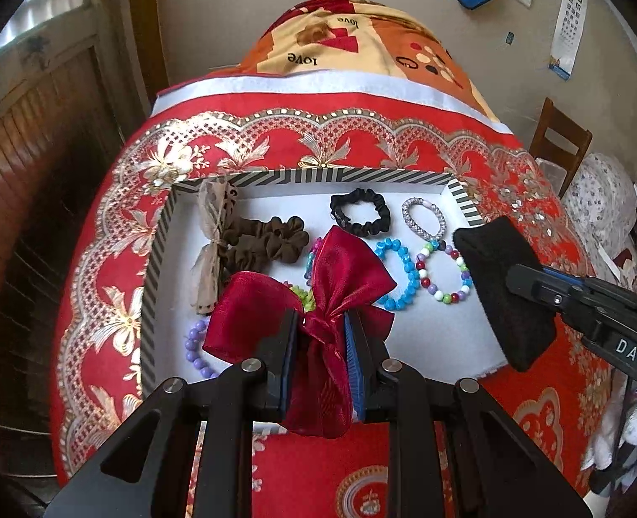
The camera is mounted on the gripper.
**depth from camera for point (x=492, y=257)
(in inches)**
5.2 in, roughly.

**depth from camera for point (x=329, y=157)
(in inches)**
12.5 in, roughly.

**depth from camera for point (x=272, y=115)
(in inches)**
12.5 in, roughly.

